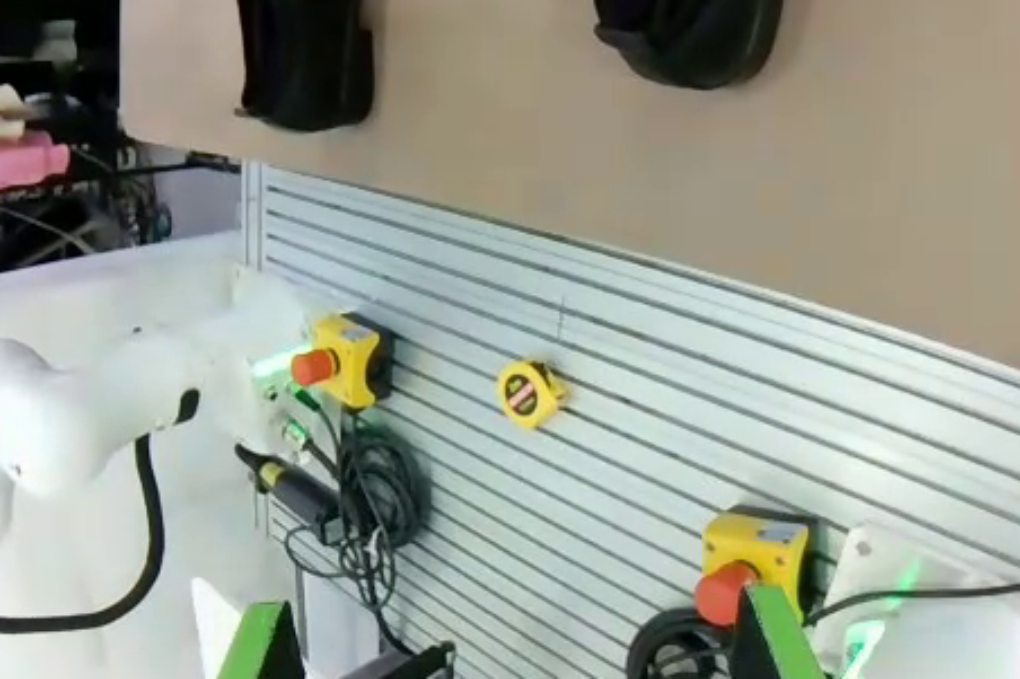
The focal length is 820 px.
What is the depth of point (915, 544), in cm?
53.9
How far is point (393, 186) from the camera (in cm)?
61.4
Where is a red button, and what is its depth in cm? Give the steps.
Location: (716, 596)
Edge pixels: (708, 619), (740, 561)
Size in pixels = sqrt((740 - 708)^2 + (619 - 561)^2) = 66 px
Physical size ≈ 4.7 cm
Distance = focal length * physical size / size in pixels = 820 * 4.7 / 66 = 58.4 cm
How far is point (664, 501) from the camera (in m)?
0.689
